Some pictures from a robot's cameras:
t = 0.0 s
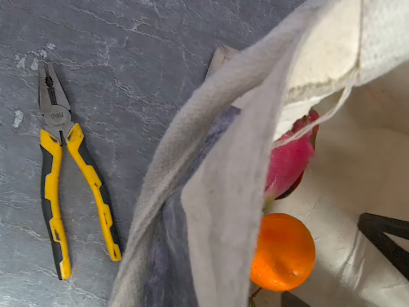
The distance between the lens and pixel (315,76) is 10 centimetres.
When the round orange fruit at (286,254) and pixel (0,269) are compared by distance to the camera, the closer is the round orange fruit at (286,254).
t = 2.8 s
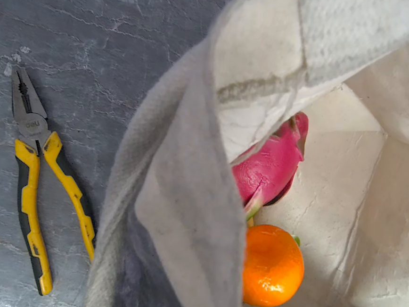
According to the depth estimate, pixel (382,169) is 31 centimetres from the camera.
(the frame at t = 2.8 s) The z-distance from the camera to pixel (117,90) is 31 centimetres.
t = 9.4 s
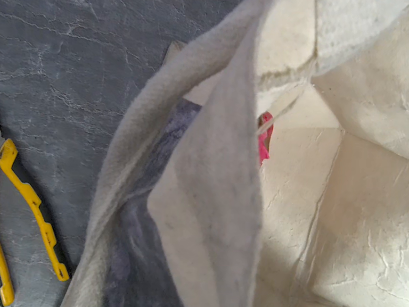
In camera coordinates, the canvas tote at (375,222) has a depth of 26 centimetres.
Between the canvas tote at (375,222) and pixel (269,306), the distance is 14 centimetres.
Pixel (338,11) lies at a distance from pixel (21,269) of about 31 centimetres.
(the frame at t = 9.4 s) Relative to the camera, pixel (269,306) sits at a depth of 32 centimetres.
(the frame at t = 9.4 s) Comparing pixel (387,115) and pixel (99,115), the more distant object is pixel (99,115).
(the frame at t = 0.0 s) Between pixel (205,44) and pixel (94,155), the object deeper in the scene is pixel (205,44).
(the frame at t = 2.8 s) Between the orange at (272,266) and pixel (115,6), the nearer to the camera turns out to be the orange at (272,266).
